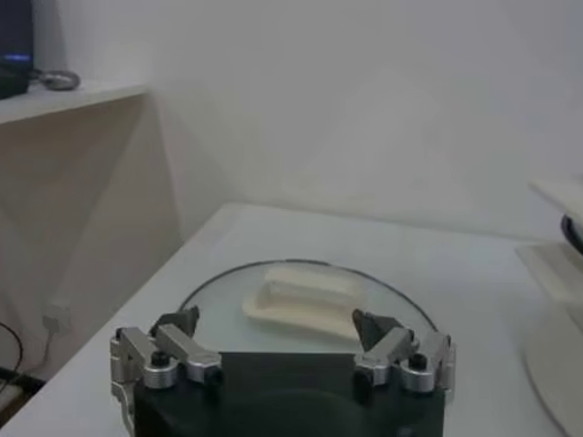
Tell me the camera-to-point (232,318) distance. about 16.6 inches
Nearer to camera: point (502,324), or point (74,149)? point (502,324)
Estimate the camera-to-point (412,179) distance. about 25.9 inches
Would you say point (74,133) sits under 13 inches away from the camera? no
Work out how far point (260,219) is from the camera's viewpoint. about 26.3 inches
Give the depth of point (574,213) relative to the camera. about 10.2 inches
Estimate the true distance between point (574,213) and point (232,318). about 12.3 inches
